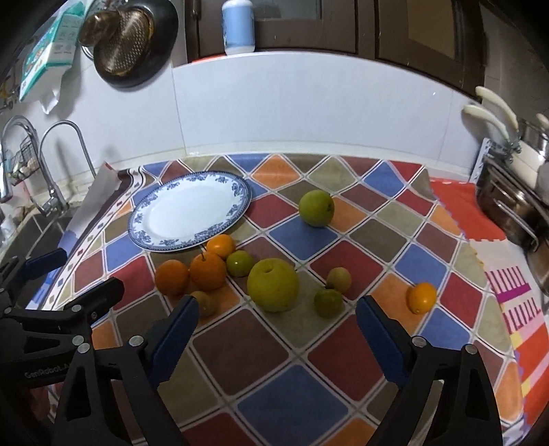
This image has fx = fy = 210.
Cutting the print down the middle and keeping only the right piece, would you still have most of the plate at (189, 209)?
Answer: no
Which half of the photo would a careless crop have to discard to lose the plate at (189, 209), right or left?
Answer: left
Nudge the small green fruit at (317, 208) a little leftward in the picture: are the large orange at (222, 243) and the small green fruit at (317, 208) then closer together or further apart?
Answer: closer together
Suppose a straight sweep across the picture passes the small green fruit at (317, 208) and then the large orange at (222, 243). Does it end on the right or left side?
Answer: left
